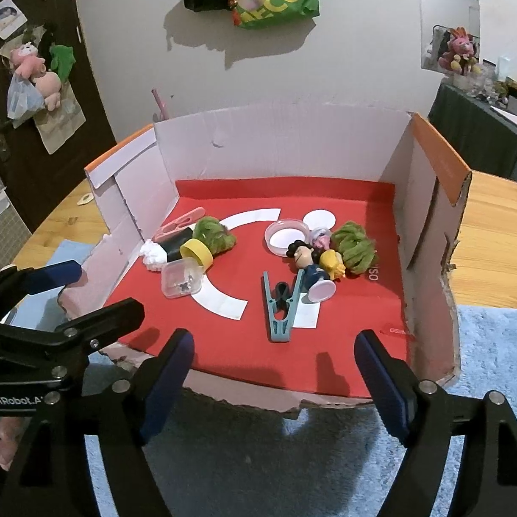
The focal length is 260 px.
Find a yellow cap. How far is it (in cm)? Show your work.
Pixel: (195, 249)
Edge pixels: (183, 244), (213, 262)
Span in the image = √((213 - 183)² + (262 - 244)²) = 35 px
Real span ≈ 3.0 cm
Distance = focal length · real span / span in the image = 260 · 3.0 / 35 = 22.3 cm
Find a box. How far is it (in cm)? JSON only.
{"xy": [257, 165], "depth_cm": 27.0}
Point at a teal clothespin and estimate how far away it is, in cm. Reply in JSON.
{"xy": [280, 327], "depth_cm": 16.8}
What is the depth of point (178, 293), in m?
0.207
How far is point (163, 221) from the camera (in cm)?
29.6
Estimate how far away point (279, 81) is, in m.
0.980
